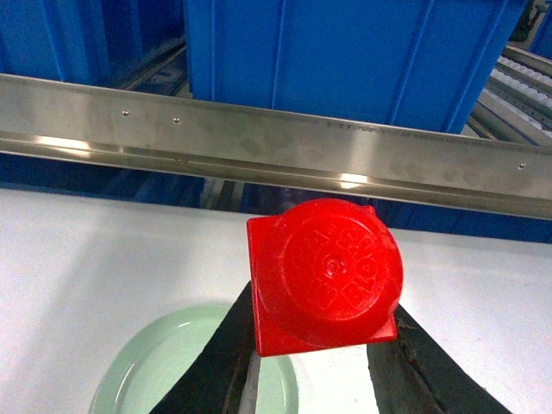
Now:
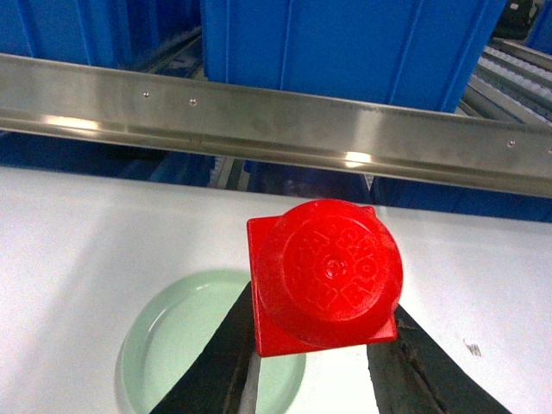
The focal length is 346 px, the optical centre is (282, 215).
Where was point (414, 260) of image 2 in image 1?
[415, 288]
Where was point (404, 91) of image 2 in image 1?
[406, 111]
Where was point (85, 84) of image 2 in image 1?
[60, 101]
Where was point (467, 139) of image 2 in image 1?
[474, 161]
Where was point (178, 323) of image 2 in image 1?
[159, 366]
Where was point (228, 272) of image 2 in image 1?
[215, 306]
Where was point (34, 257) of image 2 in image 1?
[3, 289]
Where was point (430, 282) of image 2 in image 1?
[433, 313]
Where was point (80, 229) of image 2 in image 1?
[57, 256]
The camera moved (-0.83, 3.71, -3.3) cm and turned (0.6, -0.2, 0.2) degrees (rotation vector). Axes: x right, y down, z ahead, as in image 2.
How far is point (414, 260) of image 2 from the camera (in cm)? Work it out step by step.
In image 1: (415, 288)
Lens distortion: small
With the camera's turn undone = (415, 288) rotated by (-0.6, 0.2, -0.2) degrees = (417, 291)
Shift in y = 291 − 260 = 31 px
Pixels from centre = 291 − 215 = 76 px
Depth = (focal length × move down − pixels from centre × move ahead) ÷ shift = (346 × 3.71 − 76 × (-3.3)) ÷ 31 = (1283.66 − (-250.8)) ÷ 31 = 1534.46 ÷ 31 = 49.5 cm
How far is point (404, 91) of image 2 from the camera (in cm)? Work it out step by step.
In image 1: (406, 111)
Lens distortion: small
With the camera's turn undone = (406, 111) rotated by (-0.6, 0.2, -0.2) degrees = (407, 114)
Shift in y = 114 − 91 = 23 px
Pixels from centre = 114 − 215 = -101 px
Depth = (focal length × move down − pixels from centre × move ahead) ÷ shift = (346 × 3.71 − (-101) × (-3.3)) ÷ 23 = (1283.66 − 333.3) ÷ 23 = 950.36 ÷ 23 = 41.3 cm
